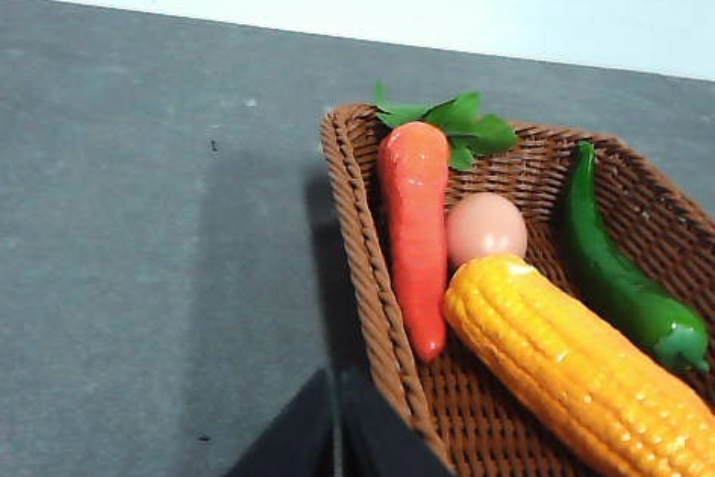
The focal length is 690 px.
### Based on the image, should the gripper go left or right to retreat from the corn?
Left.

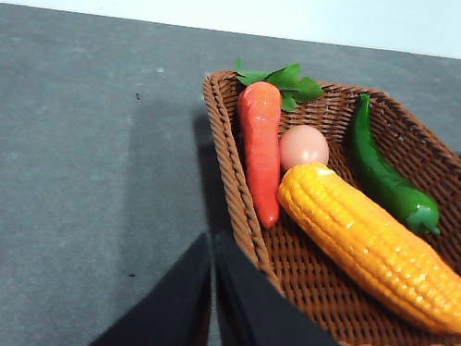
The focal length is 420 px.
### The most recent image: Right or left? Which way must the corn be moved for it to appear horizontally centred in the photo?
Left.

